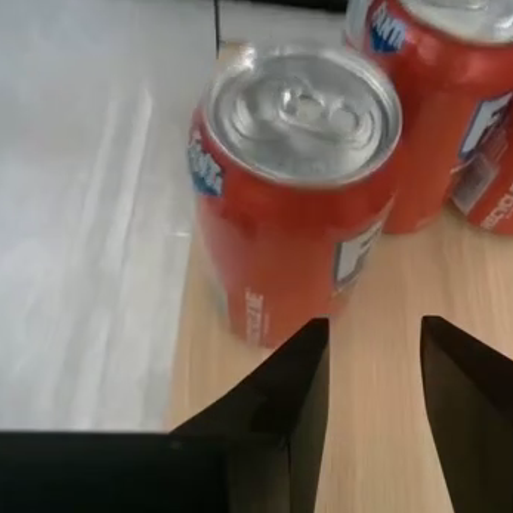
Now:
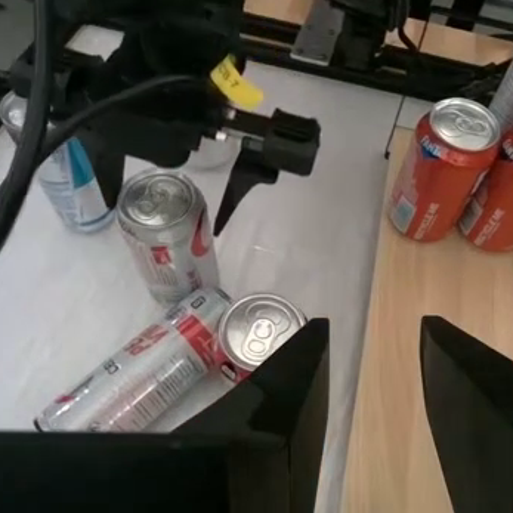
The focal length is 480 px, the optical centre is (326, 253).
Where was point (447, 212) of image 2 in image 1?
hidden
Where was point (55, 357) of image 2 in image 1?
out of view
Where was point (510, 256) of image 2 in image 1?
[426, 236]
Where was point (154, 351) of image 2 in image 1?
out of view
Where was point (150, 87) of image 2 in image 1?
moved
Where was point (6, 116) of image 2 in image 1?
out of view
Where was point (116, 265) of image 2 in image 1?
out of view
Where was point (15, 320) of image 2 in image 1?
out of view
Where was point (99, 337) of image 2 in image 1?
out of view
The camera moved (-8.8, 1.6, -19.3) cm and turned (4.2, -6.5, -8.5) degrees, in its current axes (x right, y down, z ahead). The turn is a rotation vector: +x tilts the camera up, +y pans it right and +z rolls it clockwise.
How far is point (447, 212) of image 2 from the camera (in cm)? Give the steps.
In image 1: hidden, so can't triangulate
Estimated depth ≈ 40.0 cm
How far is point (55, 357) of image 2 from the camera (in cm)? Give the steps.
In image 1: out of view, so can't triangulate
Estimated depth ≈ 39.9 cm
